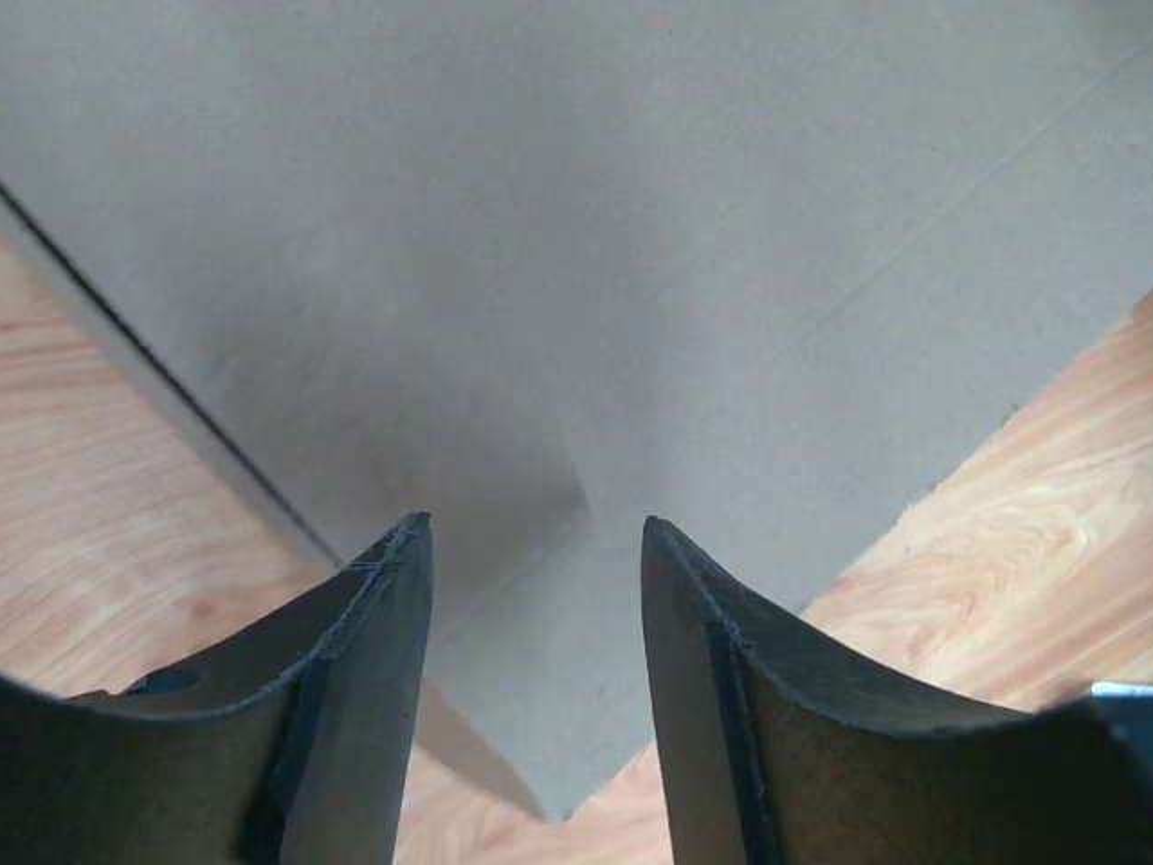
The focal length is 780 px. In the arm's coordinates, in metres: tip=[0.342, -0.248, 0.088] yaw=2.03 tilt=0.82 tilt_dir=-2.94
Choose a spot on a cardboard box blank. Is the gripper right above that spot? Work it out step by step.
Cardboard box blank: pixel (541, 269)
Where the gripper would land: (516, 517)
Error right in the picture ≈ 0.004 m
Error up in the picture ≈ 0.051 m
Picture right, in the arm's axes = (cos(yaw), sin(yaw)) = (cos(2.03), sin(2.03)) = (-0.443, 0.896)
Picture up, in the arm's axes = (-sin(yaw), cos(yaw)) = (-0.896, -0.443)
Move = error right × picture right + error up × picture up = 0.004 × (-0.443, 0.896) + 0.051 × (-0.896, -0.443) = (-0.047, -0.019) m
Goal = tip + move = (0.342, -0.248) + (-0.047, -0.019) = (0.295, -0.267) m
Distance to move = √((-0.047)² + (-0.019)²) = 0.051 m
Lined up (within 0.02 m)? 0.051 ≥ 0.02, so no
